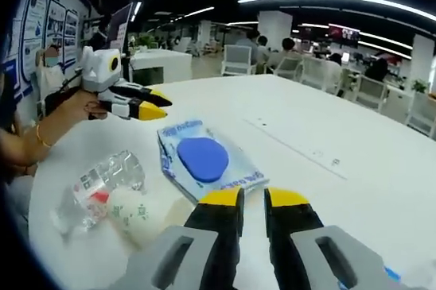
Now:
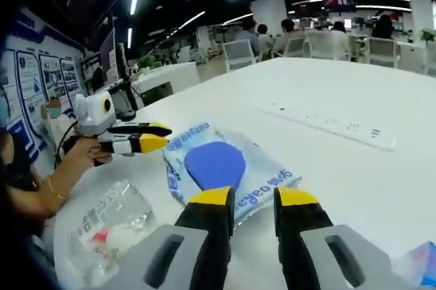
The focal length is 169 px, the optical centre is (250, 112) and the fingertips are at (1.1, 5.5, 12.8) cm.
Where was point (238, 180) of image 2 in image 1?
[221, 173]
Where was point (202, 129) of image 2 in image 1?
[196, 125]
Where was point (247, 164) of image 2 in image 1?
[229, 162]
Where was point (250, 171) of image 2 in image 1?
[231, 167]
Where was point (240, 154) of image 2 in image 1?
[226, 153]
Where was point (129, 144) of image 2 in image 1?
[128, 108]
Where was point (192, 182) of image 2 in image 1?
[183, 166]
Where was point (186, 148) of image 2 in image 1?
[180, 137]
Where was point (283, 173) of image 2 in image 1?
[257, 174]
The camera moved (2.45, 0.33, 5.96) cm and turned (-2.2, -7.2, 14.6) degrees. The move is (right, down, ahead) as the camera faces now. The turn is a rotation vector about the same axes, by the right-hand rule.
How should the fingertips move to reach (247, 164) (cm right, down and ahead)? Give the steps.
Match in image 1: (229, 162)
Lens distortion: small
Corrected for the turn = (229, 162) rotated by (2.2, 7.2, -14.6) degrees = (262, 156)
Shift in x = 262 - 247 = 15 px
Pixels from centre = 262 - 250 = 12 px
Depth = (focal length · move right - pixels from centre · move ahead) / shift = (169 · 2.45 - 12 · 5.96) / 15 = (414.05 - 71.52) / 15 = 342.53 / 15 = 22.8 cm
Right of the camera ≈ -0.5 cm
Down from the camera ≈ 7.3 cm
From the fingertips = (right, down, depth) - fingertips = (-0.5, 7.3, 22.8) - (1.1, 5.5, 12.8) = (-1.6, 1.8, 10.0) cm
Between the fingers? no
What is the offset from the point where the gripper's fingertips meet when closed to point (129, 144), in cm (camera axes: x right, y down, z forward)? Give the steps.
Match in image 1: (128, 108)
Lens distortion: too large to triangulate
Depth ≈ 22.3 cm
Right of the camera ≈ -20.1 cm
Down from the camera ≈ 5.2 cm
From the fingertips = (right, down, depth) - fingertips = (-20.1, 5.2, 22.3) - (1.1, 5.5, 12.8) = (-21.2, -0.3, 9.5) cm
Between the fingers? no
